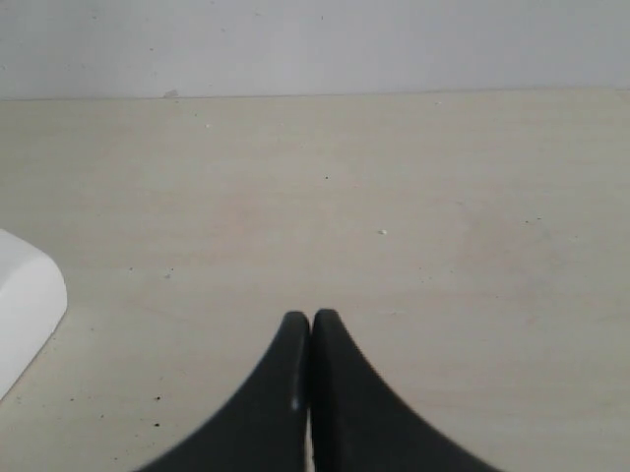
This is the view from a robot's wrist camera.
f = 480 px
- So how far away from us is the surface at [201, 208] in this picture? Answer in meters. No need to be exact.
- Maybe 0.45 m.
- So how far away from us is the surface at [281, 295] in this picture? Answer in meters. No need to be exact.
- Maybe 0.36 m.
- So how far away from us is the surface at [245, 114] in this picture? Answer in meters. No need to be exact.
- Maybe 0.62 m.
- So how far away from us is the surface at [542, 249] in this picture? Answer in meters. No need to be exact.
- Maybe 0.39 m.
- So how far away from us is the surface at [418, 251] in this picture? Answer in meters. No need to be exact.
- Maybe 0.39 m.
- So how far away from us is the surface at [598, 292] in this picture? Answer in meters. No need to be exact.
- Maybe 0.35 m.
